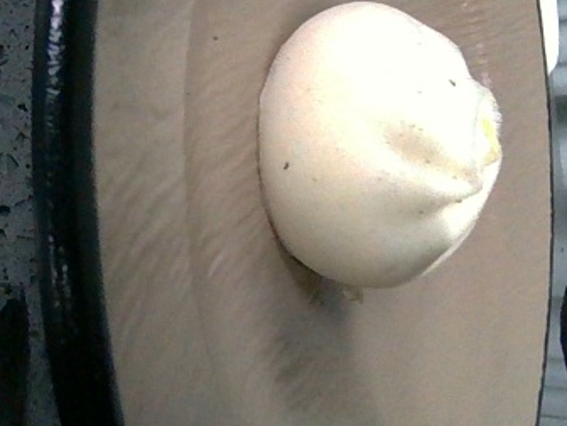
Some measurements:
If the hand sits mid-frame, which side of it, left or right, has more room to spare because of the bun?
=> left
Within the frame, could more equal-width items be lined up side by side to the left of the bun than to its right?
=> yes
